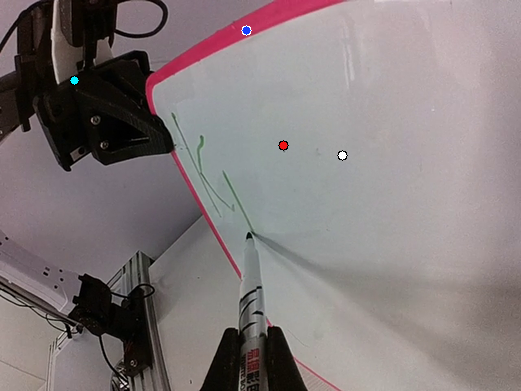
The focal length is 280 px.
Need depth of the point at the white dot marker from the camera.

Approximately 6.9 cm

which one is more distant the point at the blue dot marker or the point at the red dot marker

The point at the red dot marker

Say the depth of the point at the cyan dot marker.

Approximately 15.8 cm

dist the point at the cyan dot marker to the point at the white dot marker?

Approximately 18.7 cm

